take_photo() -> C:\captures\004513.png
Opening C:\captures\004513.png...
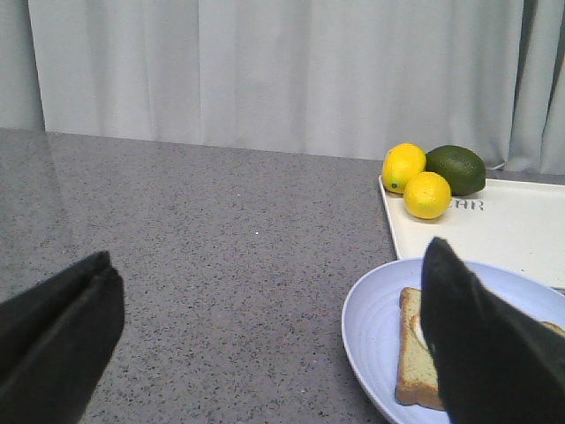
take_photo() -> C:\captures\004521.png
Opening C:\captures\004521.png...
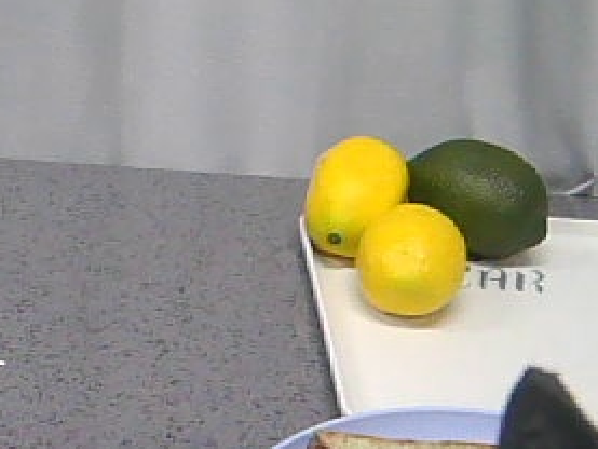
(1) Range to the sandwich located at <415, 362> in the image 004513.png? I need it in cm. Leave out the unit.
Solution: 32.4
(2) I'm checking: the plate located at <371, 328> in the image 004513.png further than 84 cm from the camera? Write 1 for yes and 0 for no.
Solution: 0
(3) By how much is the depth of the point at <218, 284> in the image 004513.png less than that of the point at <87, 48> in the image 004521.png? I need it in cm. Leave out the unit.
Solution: 29.3
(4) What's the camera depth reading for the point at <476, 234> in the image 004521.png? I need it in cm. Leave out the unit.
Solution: 64.8
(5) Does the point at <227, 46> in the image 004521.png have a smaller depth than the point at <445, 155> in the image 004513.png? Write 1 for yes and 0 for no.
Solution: 0
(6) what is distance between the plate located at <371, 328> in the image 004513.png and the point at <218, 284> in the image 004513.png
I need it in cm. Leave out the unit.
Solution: 15.3
